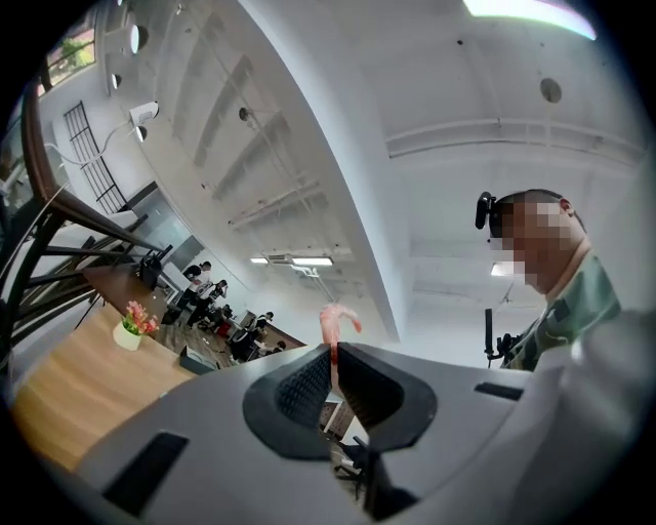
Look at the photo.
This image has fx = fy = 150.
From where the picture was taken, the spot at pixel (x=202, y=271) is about 281.4cm away.
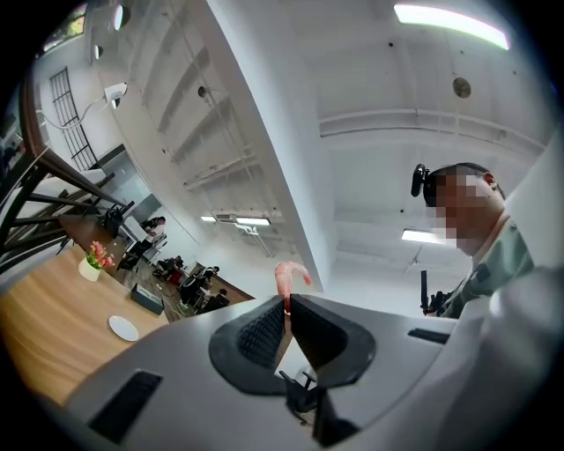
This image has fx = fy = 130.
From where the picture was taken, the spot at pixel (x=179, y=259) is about 435.1cm away.
